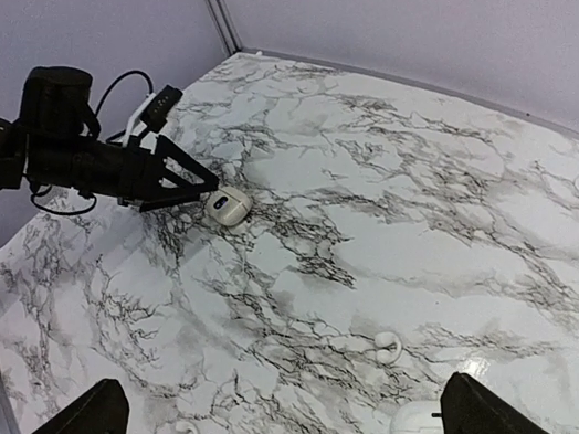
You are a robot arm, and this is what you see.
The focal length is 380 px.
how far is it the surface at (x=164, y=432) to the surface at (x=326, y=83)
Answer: 538 mm
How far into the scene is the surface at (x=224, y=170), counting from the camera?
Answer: 514 mm
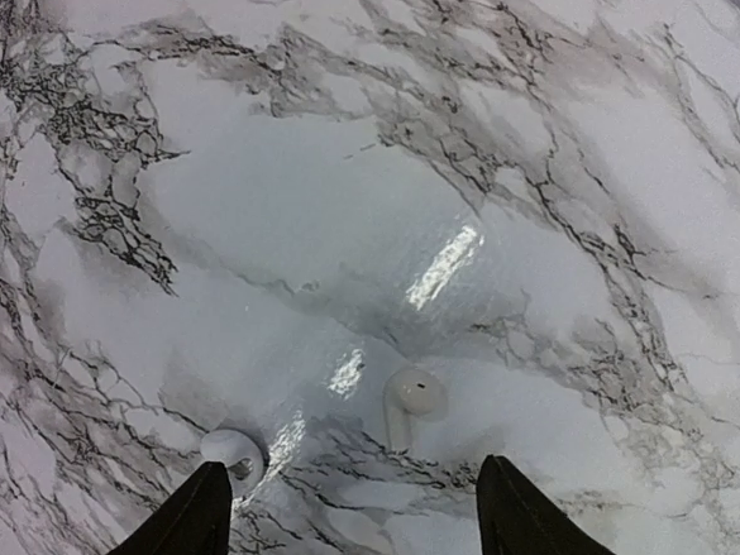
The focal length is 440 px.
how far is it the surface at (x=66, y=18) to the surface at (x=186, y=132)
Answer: 134 mm
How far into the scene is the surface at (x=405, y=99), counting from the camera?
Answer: 161 mm
